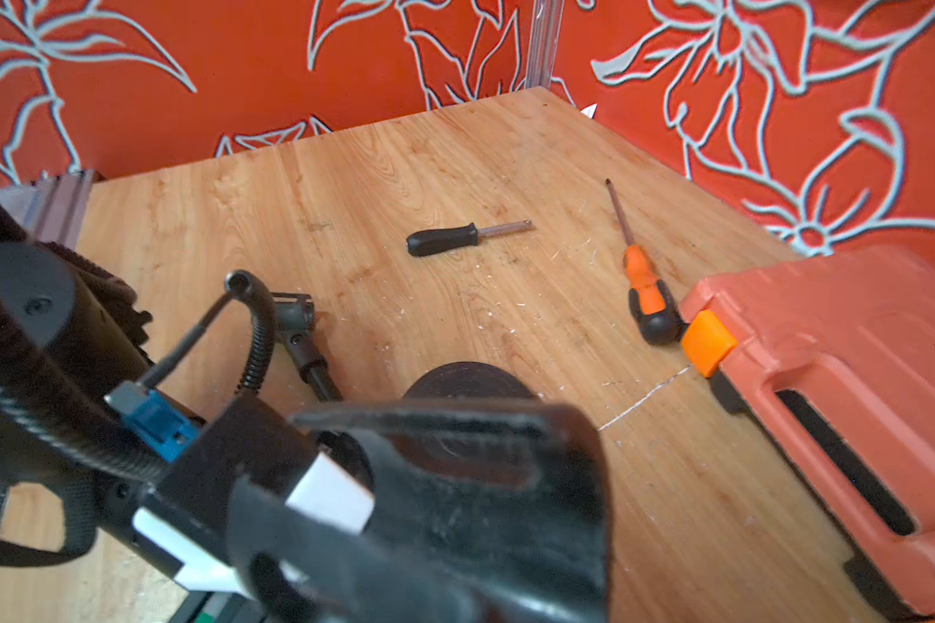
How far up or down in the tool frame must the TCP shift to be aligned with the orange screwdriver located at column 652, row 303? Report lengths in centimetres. Move the gripper 3 centimetres down.
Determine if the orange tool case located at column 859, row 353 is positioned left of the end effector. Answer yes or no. no
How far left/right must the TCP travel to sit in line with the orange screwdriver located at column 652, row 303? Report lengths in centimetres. 17 centimetres right, roughly.
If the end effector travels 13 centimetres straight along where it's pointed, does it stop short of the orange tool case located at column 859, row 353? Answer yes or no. yes
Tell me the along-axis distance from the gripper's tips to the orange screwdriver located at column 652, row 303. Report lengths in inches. Close to 10 inches.
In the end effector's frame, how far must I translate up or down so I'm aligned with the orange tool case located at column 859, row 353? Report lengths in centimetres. It's 3 centimetres down in the gripper's frame.
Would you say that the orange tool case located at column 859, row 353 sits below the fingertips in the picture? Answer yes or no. No.
